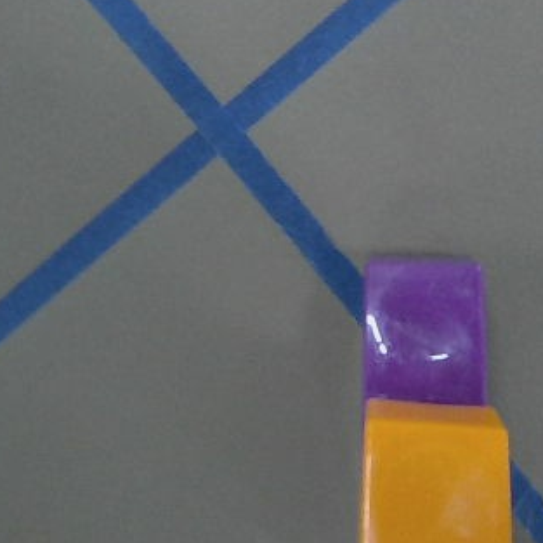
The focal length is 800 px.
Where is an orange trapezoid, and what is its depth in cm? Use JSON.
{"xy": [436, 514], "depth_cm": 16.7}
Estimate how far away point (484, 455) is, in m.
0.169
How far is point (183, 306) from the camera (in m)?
0.236
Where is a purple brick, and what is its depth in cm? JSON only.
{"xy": [422, 327], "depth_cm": 20.4}
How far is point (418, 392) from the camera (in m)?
0.200
